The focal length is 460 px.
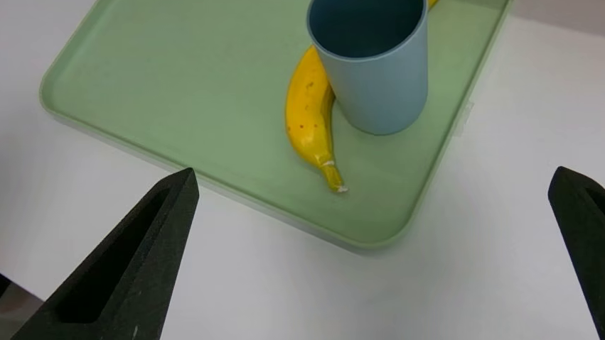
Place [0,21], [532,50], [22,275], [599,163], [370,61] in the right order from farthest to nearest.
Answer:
[0,21]
[22,275]
[532,50]
[599,163]
[370,61]

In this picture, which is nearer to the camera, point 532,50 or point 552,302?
point 552,302

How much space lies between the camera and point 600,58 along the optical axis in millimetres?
334

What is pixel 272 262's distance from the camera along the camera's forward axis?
1.114ft

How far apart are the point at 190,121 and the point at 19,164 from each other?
6.91 inches

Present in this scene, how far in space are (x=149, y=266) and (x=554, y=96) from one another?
33.1 cm

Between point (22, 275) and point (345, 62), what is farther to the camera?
point (22, 275)

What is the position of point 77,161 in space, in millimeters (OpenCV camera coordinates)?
(-201, -7, 429)

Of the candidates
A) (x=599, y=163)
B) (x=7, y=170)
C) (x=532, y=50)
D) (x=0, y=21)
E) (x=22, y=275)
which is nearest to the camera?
(x=599, y=163)

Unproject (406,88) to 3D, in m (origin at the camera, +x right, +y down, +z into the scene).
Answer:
(0.067, -0.052, 0.297)

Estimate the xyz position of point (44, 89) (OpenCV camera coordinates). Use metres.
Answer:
(-0.247, -0.076, 0.464)

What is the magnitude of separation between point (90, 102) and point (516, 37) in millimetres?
380

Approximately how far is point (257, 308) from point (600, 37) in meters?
0.327

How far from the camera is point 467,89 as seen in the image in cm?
34.9

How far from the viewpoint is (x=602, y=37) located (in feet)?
1.114

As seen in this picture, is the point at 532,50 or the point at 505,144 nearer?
the point at 505,144

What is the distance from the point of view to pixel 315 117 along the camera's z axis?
342 millimetres

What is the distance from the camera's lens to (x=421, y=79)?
0.306m

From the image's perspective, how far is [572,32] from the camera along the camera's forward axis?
348 millimetres

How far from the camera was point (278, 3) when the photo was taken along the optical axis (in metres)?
0.435

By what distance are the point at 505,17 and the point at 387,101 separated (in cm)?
14.9

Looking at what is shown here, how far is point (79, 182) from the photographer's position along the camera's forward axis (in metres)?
0.419

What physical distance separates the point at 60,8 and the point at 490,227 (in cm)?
48.7
